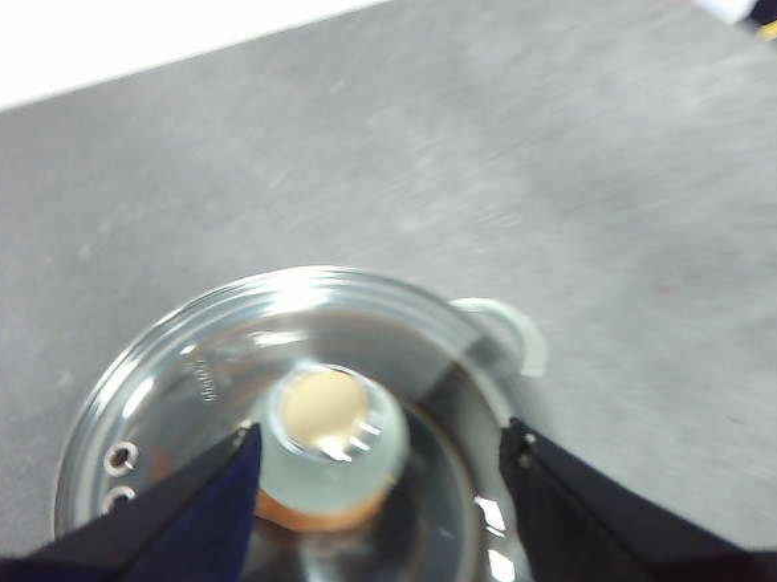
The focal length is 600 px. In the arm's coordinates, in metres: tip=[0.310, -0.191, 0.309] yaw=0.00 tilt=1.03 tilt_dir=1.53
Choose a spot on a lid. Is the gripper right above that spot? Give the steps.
Lid: at (200, 383)
Spot straight below the gripper: below the picture
Error right in the picture ≈ -0.091 m
Error up in the picture ≈ 0.120 m
Picture right, in the arm's axes = (cos(yaw), sin(yaw)) = (cos(0.00), sin(0.00)) = (1.000, 0.000)
Picture up, in the arm's axes = (-sin(yaw), cos(yaw)) = (0.000, 1.000)
Move = error right * picture right + error up * picture up = -0.091 * (1.000, 0.000) + 0.120 * (0.000, 1.000) = (-0.091, 0.120) m
New position = tip + move = (0.310, -0.191) + (-0.091, 0.120) = (0.219, -0.071) m
Distance to move = sqrt((-0.091)^2 + 0.120^2) = 0.151 m
Lined up (within 0.02 m)? 0.151 >= 0.02, so no
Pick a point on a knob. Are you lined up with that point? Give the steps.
Knob: at (332, 439)
Spot straight below the gripper: below the picture
Error right in the picture ≈ -0.014 m
Error up in the picture ≈ 0.050 m
Picture right, in the arm's axes = (cos(yaw), sin(yaw)) = (cos(0.00), sin(0.00)) = (1.000, 0.000)
Picture up, in the arm's axes = (-sin(yaw), cos(yaw)) = (0.000, 1.000)
Move = error right * picture right + error up * picture up = -0.014 * (1.000, 0.000) + 0.050 * (0.000, 1.000) = (-0.014, 0.050) m
New position = tip + move = (0.310, -0.191) + (-0.014, 0.050) = (0.296, -0.141) m
Distance to move = sqrt((-0.014)^2 + 0.050^2) = 0.052 m
Lined up (within 0.02 m)? 0.052 >= 0.02, so no
